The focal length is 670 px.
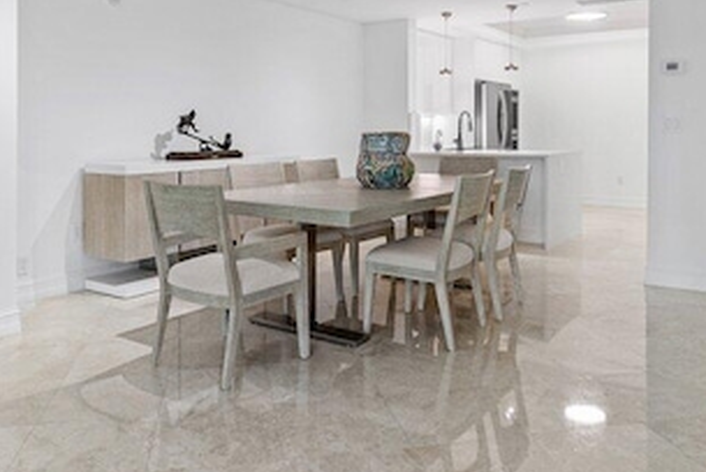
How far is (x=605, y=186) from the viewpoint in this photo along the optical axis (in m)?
9.50

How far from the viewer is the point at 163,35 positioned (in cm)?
497

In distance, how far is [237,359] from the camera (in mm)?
3206

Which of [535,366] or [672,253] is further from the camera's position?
[672,253]

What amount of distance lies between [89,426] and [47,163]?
2357 millimetres

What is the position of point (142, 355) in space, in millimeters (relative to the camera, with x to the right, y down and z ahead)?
(-990, 540, 3287)

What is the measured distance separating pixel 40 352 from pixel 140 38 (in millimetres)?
2482

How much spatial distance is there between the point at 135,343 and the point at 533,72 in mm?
8041

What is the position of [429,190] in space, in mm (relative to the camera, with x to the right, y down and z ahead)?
(418, -261, 3648)

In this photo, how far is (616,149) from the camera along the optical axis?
9.35m

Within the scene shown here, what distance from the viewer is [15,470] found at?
2.23 metres

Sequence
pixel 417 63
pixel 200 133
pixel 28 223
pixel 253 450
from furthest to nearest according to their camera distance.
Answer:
1. pixel 417 63
2. pixel 200 133
3. pixel 28 223
4. pixel 253 450

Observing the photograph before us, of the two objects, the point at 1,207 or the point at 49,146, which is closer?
the point at 1,207

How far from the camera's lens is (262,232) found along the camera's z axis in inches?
157

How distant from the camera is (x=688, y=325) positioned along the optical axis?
12.1ft

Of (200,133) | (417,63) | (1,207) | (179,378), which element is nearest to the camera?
(179,378)

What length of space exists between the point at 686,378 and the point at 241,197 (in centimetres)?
213

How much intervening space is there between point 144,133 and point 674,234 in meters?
3.80

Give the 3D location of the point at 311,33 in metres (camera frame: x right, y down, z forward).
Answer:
(-0.41, -2.01, 6.42)

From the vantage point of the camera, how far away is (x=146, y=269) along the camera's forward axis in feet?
16.1

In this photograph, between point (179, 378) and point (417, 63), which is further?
point (417, 63)

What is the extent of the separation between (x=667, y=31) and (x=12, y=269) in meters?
4.26

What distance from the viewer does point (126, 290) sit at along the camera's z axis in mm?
4384
